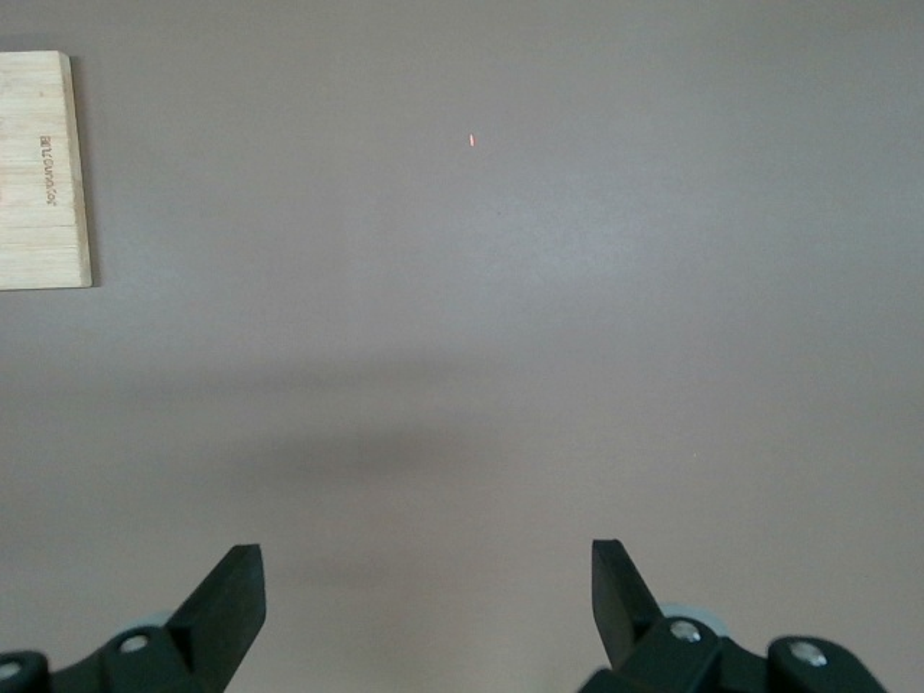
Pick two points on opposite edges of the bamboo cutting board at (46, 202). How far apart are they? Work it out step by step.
True size ≈ 23.6 cm
Opposite edges: (46, 52), (46, 288)
Apparent size = 288 − 52 = 236 px
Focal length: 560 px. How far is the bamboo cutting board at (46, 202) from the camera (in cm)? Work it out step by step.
Distance = focal length × true size ÷ apparent size = 560 × 23.6 ÷ 236 = 56.0 cm
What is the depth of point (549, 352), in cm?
60.0
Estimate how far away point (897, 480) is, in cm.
60.9
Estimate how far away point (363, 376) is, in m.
0.606
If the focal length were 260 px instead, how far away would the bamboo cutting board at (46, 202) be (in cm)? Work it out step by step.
Distance = focal length × true size ÷ apparent size = 260 × 23.6 ÷ 236 = 26.0 cm
